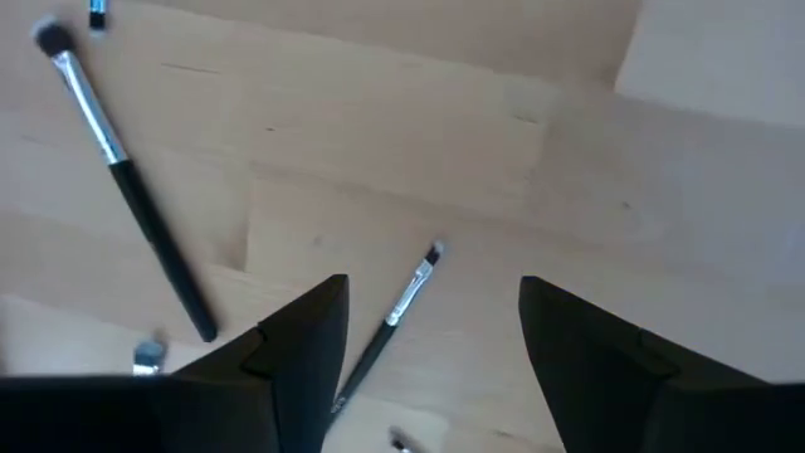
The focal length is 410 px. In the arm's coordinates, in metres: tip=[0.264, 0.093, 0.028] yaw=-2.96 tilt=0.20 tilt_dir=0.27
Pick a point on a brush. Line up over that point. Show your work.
Brush: pixel (52, 35)
Where the gripper would land: (453, 233)
Error right in the picture ≈ -0.144 m
Error up in the picture ≈ 0.065 m
Picture right, in the arm's axes = (cos(yaw), sin(yaw)) = (cos(-2.96), sin(-2.96)) = (-0.984, -0.181)
Picture up, in the arm's axes = (-sin(yaw), cos(yaw)) = (0.181, -0.984)
Move = error right × picture right + error up × picture up = -0.144 × (-0.984, -0.181) + 0.065 × (0.181, -0.984) = (0.153, -0.038) m
New position = tip + move = (0.264, 0.093) + (0.153, -0.038) = (0.417, 0.055) m
Distance to move = √(0.153² + (-0.038)²) = 0.158 m
Lined up before moving (within 0.02 m)? 0.158 ≥ 0.02, so no
